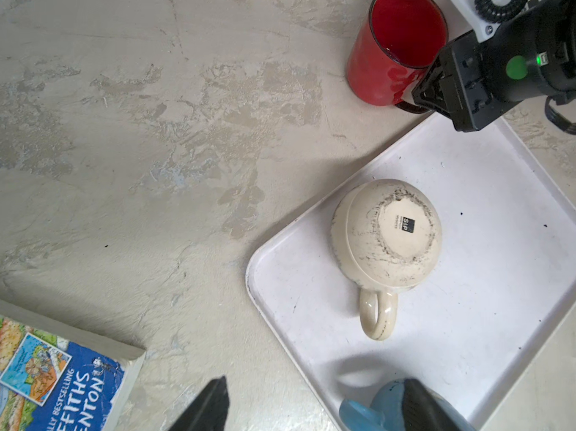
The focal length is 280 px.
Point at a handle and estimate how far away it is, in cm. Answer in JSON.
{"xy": [375, 311], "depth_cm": 26.4}
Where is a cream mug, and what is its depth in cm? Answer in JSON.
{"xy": [386, 225], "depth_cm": 23.1}
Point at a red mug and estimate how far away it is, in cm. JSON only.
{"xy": [403, 31], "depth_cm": 34.0}
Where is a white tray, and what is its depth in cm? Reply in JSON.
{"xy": [479, 318], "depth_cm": 31.9}
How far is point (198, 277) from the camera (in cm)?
28.2
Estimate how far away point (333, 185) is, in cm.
32.9
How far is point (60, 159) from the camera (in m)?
0.29
